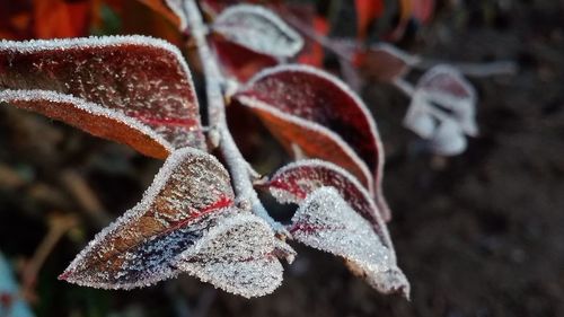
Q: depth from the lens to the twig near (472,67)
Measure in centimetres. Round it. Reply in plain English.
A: Looking through the camera, the twig near (472,67) is about 34 centimetres away.
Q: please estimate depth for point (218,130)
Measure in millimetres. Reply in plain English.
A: From where the picture was taken, point (218,130) is about 109 millimetres away.
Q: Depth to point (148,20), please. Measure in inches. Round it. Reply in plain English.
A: Looking through the camera, point (148,20) is about 6 inches away.
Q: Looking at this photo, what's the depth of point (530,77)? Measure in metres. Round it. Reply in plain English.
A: The camera is separated from point (530,77) by 0.34 metres.
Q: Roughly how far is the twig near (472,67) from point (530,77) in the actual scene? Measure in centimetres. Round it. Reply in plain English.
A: The distance from the twig near (472,67) to point (530,77) is 2 centimetres.
